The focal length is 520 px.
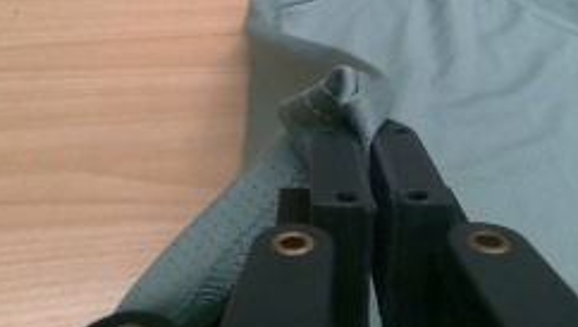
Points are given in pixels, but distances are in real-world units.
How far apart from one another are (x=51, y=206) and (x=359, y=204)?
14.3 cm

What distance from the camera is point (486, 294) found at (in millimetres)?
62

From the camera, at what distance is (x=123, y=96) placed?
0.213 m

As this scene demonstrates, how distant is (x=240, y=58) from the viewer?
0.230m

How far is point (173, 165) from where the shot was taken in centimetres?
20.0

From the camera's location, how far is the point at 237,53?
0.231m

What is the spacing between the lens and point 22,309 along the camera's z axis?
0.169 meters

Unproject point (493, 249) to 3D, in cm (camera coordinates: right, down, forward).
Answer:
(2.8, 1.2, 7.2)

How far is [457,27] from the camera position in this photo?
252 mm

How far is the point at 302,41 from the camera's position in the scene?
0.228 meters

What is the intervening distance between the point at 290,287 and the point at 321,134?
53mm

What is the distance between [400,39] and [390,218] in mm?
180

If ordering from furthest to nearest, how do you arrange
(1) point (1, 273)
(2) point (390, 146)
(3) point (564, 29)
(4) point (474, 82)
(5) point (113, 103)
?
(3) point (564, 29) > (4) point (474, 82) > (5) point (113, 103) > (1) point (1, 273) > (2) point (390, 146)

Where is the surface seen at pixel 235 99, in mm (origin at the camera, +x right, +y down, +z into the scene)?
(-23, -27, 218)

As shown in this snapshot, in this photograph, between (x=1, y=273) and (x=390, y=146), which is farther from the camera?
(x=1, y=273)

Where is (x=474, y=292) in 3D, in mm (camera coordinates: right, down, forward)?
(23, 16, 64)

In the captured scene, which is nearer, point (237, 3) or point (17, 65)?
point (17, 65)

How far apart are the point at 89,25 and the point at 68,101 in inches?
1.69

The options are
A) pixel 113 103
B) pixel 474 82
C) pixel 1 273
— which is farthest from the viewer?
pixel 474 82

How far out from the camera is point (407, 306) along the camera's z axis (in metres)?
0.081

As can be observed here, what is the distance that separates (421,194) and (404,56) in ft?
0.555

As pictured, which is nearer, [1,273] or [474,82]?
[1,273]

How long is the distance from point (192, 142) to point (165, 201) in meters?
0.027
